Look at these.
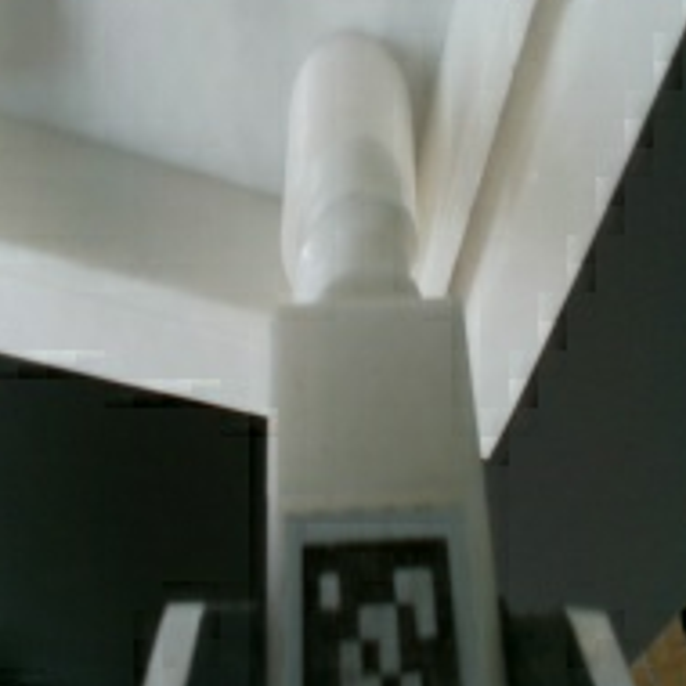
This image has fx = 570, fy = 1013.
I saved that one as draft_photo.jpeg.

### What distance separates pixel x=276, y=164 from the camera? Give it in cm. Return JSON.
{"estimate_cm": 15.3}

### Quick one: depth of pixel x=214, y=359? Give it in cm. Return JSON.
{"estimate_cm": 15.3}

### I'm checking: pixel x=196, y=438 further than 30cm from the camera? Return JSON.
{"estimate": false}

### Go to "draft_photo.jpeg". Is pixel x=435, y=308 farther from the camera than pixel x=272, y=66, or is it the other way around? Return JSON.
{"estimate": "pixel x=272, y=66"}

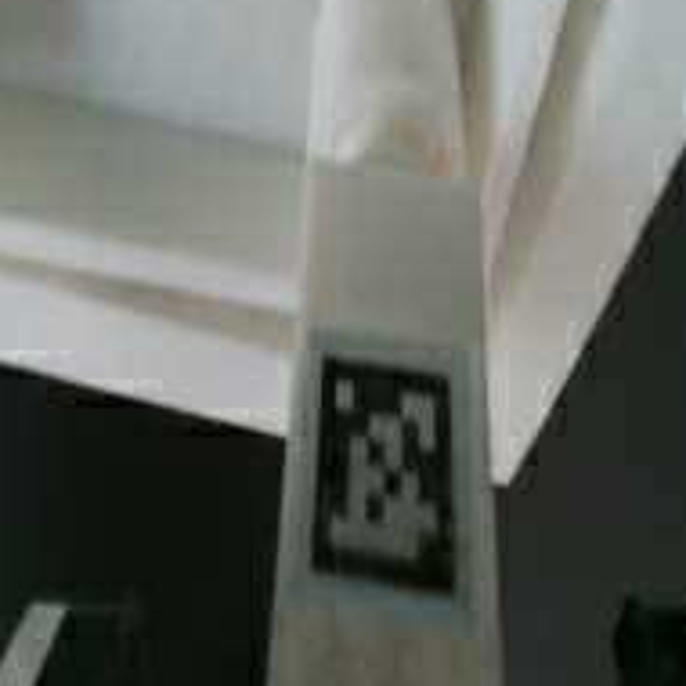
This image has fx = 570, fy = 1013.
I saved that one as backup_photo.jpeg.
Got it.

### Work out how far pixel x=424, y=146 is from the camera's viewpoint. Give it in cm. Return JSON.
{"estimate_cm": 10.9}

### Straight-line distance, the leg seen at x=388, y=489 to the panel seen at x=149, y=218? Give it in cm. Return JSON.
{"estimate_cm": 7.6}

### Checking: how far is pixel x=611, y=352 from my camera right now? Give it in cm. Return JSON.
{"estimate_cm": 17.9}

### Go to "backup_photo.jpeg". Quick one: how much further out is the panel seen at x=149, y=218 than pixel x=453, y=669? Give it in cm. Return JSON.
{"estimate_cm": 5.6}

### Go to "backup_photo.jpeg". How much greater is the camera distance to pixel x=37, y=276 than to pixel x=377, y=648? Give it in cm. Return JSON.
{"estimate_cm": 5.8}

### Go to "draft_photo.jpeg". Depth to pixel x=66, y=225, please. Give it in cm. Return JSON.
{"estimate_cm": 14.3}

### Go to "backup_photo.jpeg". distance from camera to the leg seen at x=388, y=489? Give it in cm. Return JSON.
{"estimate_cm": 8.3}

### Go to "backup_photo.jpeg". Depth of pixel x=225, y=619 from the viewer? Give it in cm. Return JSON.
{"estimate_cm": 26.9}

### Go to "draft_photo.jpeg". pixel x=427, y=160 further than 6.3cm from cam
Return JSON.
{"estimate": true}

